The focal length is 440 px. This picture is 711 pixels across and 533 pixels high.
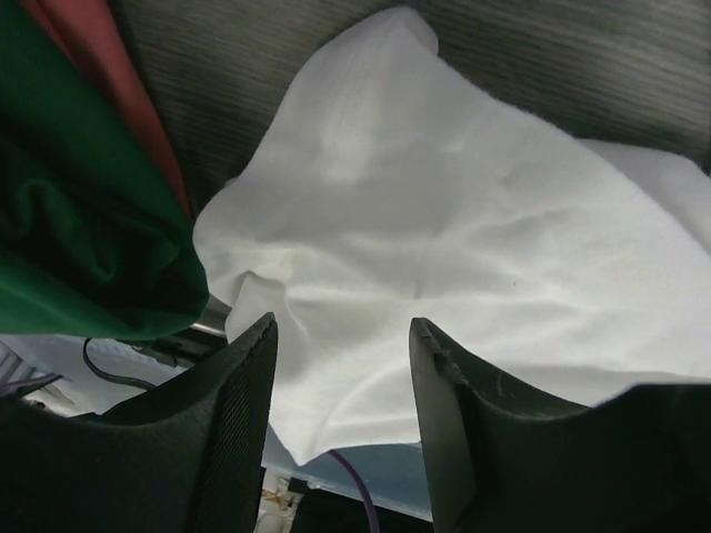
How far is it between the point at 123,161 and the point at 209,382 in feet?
0.32

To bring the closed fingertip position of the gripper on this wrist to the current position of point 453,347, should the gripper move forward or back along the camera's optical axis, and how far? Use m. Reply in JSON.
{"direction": "back", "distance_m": 0.039}

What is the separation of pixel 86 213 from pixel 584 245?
161 mm

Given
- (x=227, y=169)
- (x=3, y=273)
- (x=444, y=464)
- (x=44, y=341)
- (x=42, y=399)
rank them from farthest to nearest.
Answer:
(x=42, y=399)
(x=44, y=341)
(x=227, y=169)
(x=3, y=273)
(x=444, y=464)

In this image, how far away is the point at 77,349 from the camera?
0.44m

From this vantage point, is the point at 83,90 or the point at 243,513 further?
the point at 83,90

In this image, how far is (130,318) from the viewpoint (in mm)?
153

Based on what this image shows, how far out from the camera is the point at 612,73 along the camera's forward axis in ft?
0.38

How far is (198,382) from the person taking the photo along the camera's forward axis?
0.285 feet

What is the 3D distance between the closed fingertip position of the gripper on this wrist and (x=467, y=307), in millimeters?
52

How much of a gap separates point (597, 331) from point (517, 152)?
10.3cm

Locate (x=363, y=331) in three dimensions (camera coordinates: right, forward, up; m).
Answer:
(0.003, 0.176, -0.025)

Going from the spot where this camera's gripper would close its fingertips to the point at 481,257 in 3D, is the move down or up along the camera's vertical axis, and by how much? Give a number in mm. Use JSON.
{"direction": "up", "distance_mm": 22}

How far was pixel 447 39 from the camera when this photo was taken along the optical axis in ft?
0.39

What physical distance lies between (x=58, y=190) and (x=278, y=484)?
0.78 meters

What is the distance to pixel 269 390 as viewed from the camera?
12.8 centimetres

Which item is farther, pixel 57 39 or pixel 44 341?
pixel 44 341

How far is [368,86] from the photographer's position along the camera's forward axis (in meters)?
0.11

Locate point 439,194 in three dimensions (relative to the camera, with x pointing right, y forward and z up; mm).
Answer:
(25, 129, 22)

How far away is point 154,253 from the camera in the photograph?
0.17 meters

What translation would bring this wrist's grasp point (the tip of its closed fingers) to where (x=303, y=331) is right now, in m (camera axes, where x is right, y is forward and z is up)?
(-0.019, 0.034, -0.008)

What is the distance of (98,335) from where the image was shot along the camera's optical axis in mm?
147

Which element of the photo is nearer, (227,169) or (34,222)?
(34,222)

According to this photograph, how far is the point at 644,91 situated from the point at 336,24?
0.288 feet

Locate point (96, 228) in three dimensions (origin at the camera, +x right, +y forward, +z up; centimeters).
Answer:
(-8.8, 14.5, 1.4)

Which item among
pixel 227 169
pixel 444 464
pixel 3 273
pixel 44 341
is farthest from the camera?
pixel 44 341
